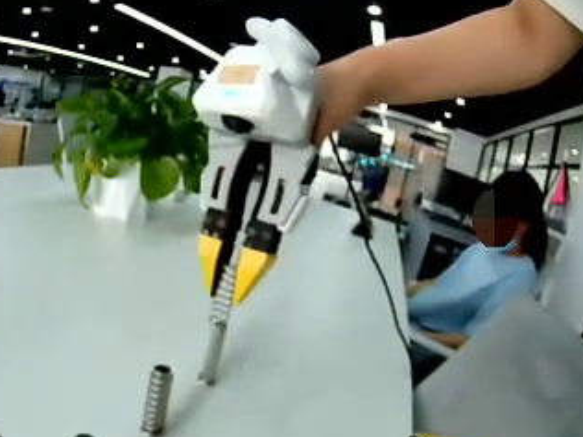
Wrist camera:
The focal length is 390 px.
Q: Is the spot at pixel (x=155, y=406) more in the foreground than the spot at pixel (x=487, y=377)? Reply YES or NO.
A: YES.
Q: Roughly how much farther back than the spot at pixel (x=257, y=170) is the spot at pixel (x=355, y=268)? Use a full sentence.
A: Subtracting the depth of the spot at pixel (x=257, y=170) from that of the spot at pixel (x=355, y=268) gives 21.1 inches.
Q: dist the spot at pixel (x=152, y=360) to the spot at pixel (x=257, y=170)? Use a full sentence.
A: The spot at pixel (x=152, y=360) and the spot at pixel (x=257, y=170) are 7.5 inches apart.
